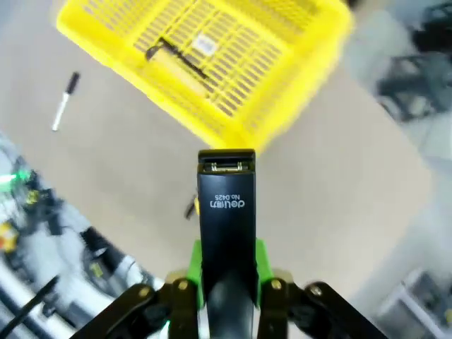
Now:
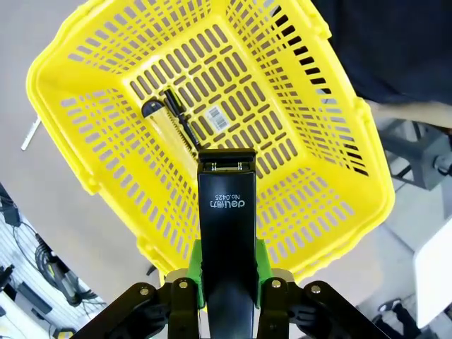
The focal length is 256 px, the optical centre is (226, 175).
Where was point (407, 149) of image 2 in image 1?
[413, 79]
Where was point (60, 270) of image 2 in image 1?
[106, 268]
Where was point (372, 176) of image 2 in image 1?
[321, 4]
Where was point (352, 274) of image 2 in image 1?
[394, 168]
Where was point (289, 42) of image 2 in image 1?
out of view
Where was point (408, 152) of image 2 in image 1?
[415, 81]
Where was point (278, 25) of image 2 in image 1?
out of view
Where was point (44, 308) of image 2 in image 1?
hidden
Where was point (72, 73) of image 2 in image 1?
[87, 22]
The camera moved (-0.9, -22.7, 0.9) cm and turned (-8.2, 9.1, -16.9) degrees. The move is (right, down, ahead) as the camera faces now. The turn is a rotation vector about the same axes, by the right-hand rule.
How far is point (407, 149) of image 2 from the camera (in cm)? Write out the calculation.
Same point in image 1: (413, 79)
Lens distortion: too large to triangulate
Estimated depth ≈ 107.3 cm
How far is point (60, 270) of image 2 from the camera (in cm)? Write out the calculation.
Same point in image 1: (106, 268)
Lens distortion: too large to triangulate
Estimated depth ≈ 59.3 cm
